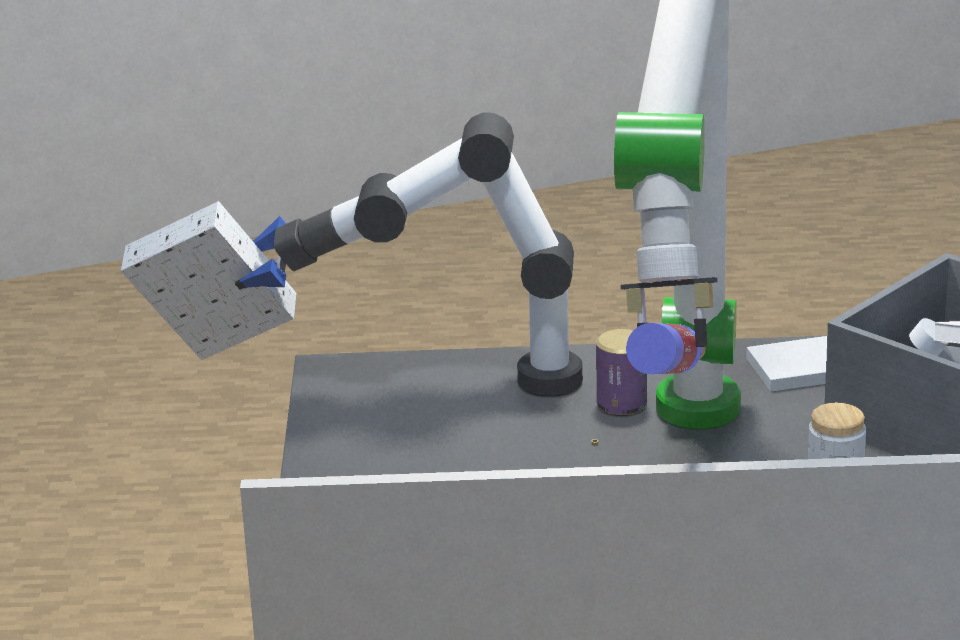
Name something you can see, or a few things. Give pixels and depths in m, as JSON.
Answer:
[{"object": "cap", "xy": [927, 338], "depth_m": 3.271}, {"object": "box", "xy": [204, 281], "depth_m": 3.377}]

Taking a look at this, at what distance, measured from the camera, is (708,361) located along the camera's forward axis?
3.278m

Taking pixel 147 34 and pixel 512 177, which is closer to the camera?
pixel 512 177

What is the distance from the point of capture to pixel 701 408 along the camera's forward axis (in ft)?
10.785

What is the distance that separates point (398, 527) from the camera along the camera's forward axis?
282.0 centimetres

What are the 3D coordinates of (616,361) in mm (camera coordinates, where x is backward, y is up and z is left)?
(-3302, -60, -198)

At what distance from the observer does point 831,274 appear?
540.1cm

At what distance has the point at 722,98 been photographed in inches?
121.59

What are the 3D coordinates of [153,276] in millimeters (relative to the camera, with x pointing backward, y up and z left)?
(-3372, 64, 483)

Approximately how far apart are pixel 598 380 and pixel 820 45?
287.9 centimetres

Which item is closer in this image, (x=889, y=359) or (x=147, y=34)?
(x=889, y=359)

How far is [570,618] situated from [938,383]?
2.081 feet

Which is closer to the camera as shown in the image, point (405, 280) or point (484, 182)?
point (484, 182)

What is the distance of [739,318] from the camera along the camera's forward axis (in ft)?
17.099

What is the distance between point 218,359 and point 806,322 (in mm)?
1334

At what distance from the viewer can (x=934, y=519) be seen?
2827mm

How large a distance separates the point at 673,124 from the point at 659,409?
0.697 meters

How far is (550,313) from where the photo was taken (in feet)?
11.032
